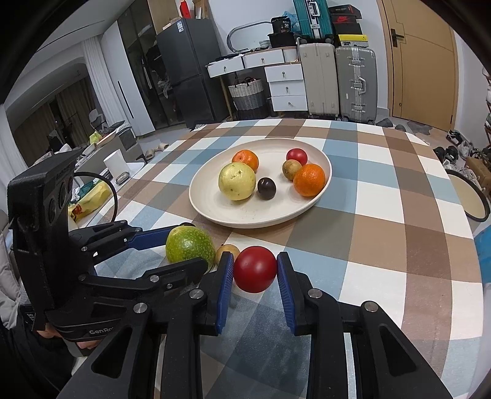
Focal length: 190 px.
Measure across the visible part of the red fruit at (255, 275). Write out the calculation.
True size ≈ 3.2 cm
Endpoints: (255, 245), (255, 293)
Apparent size = 293 - 245 = 48 px
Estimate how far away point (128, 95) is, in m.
2.366
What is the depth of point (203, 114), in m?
2.161
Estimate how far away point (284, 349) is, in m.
0.125
